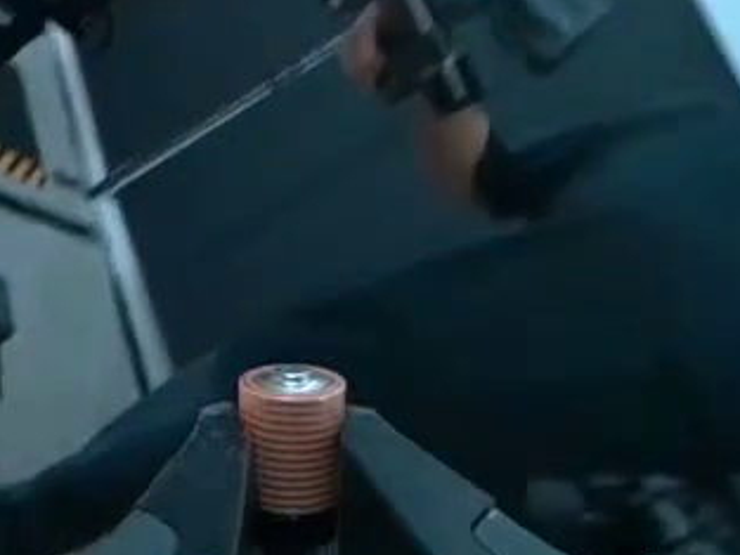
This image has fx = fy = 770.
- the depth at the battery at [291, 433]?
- 9 centimetres
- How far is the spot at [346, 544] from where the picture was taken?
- 9 centimetres
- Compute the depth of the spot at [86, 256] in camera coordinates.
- 245 centimetres
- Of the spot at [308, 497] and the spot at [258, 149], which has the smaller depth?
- the spot at [308, 497]
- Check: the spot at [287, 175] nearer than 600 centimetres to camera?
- yes
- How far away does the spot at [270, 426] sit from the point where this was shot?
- 9 centimetres
